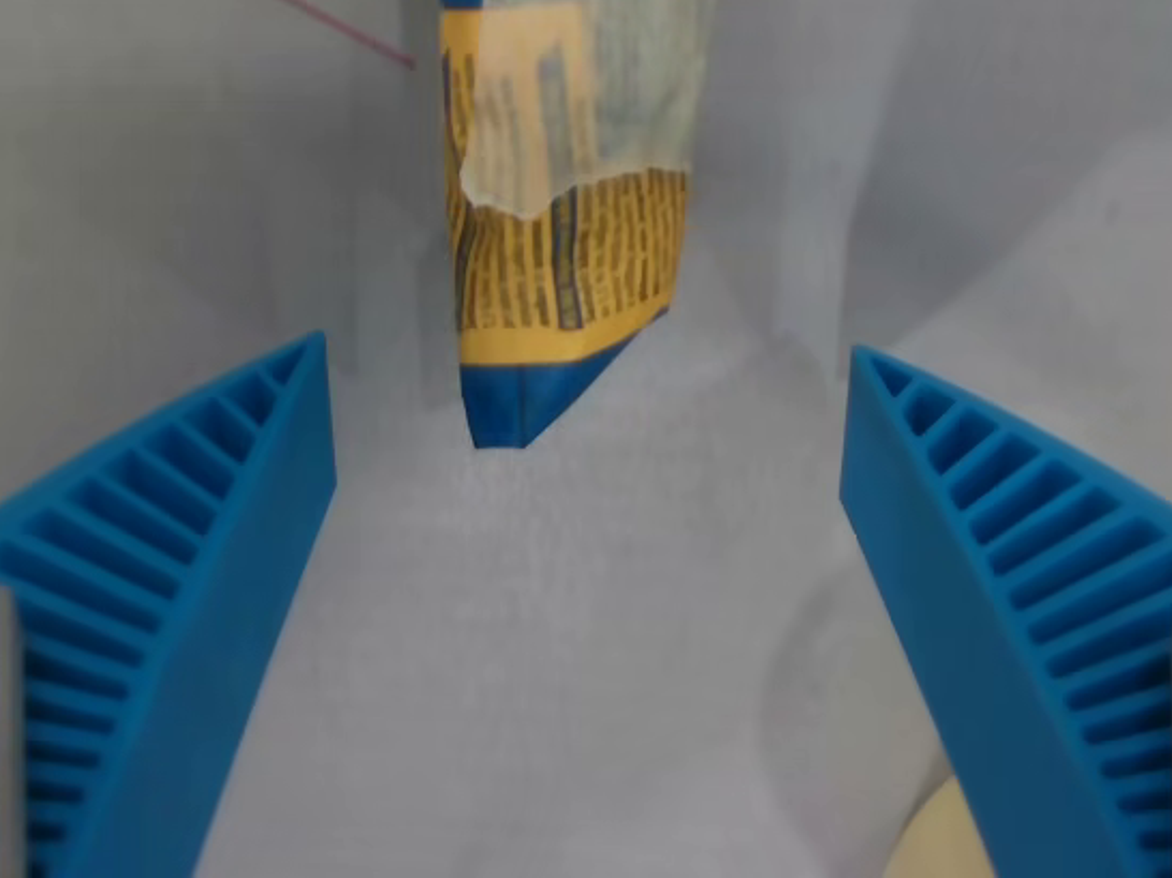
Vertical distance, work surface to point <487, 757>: 0.0 centimeters
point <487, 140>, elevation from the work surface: 5.5 centimeters
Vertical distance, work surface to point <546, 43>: 5.2 centimeters
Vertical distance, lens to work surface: 19.5 centimeters
